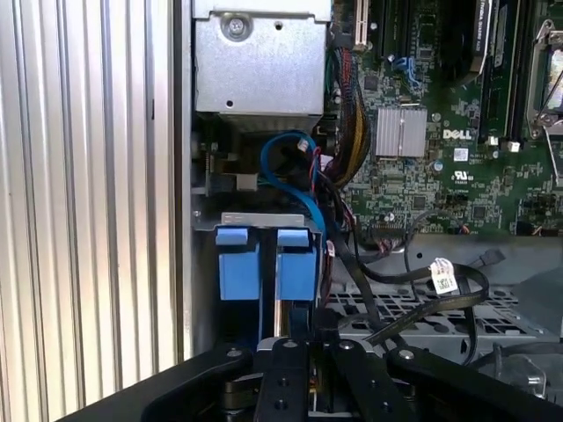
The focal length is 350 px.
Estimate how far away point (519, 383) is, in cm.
20.8
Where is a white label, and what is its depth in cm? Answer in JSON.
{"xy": [444, 276], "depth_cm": 21.1}
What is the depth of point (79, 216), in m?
0.342
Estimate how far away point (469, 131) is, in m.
0.313
